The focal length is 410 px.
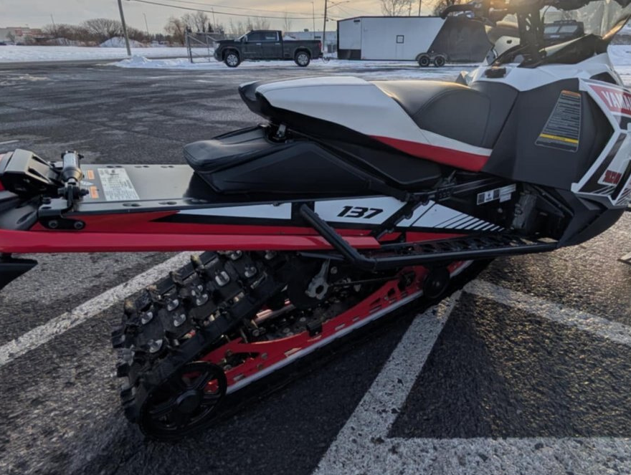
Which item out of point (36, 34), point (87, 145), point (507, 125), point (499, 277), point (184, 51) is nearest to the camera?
point (507, 125)

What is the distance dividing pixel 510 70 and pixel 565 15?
94 cm

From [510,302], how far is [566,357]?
51 centimetres

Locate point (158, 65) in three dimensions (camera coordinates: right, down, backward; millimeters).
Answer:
(-9616, -10720, -25125)

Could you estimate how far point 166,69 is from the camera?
893 inches

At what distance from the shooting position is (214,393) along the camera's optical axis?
1.86 m

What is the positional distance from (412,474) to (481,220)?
1.31 metres

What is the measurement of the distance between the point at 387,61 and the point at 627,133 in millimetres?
26772

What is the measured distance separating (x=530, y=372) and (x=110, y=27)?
3085 inches

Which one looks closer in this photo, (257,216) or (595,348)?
(257,216)

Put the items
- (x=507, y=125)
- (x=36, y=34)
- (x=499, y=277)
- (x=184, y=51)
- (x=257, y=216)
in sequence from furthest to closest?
(x=36, y=34)
(x=184, y=51)
(x=499, y=277)
(x=507, y=125)
(x=257, y=216)

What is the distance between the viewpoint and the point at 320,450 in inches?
70.4

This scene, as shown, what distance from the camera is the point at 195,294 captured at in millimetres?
1815

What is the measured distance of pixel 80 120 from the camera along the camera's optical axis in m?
8.37

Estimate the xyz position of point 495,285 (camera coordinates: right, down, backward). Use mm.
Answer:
(1262, 323, -2791)

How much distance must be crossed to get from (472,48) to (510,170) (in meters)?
26.9

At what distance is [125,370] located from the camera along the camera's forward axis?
5.80 ft

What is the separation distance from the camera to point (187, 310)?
1.81 m

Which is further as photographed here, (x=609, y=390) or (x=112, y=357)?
(x=112, y=357)

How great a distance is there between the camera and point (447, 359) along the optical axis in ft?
7.19

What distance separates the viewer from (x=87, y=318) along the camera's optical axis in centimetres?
264

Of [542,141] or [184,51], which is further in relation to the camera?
[184,51]

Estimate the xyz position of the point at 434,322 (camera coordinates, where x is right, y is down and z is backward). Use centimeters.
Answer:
(72, 50, -248)
